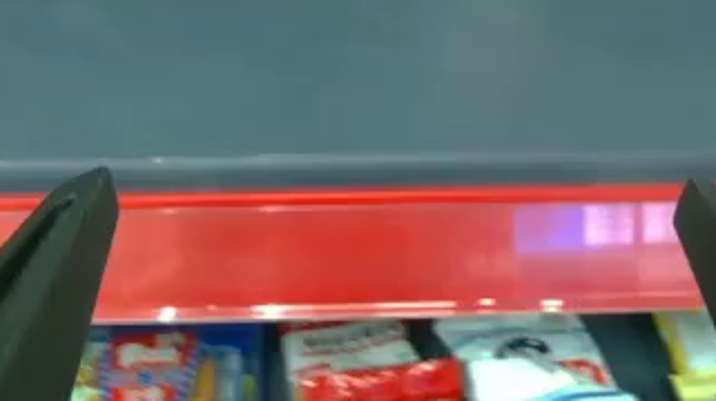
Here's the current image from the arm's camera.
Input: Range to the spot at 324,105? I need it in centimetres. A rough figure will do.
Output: 23 centimetres
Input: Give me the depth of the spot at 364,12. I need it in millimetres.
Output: 271 millimetres
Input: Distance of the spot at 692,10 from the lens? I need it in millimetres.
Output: 275 millimetres
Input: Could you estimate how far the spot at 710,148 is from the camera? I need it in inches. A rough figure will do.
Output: 8 inches
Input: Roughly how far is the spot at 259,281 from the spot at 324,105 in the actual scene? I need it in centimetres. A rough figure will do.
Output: 6 centimetres
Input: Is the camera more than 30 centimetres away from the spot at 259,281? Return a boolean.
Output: false
